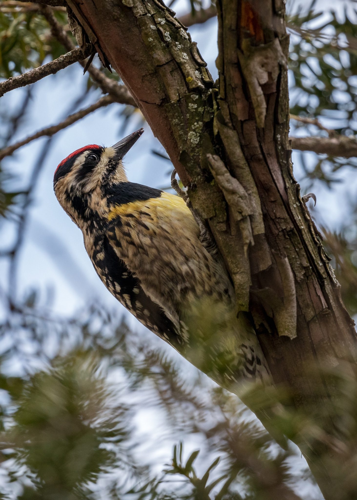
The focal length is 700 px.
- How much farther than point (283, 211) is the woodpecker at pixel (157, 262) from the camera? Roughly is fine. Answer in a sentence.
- The gap is 7cm.
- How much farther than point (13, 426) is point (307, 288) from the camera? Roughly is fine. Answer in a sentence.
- The gap is 8cm.
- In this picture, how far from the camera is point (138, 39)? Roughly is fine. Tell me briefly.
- 29cm from the camera.
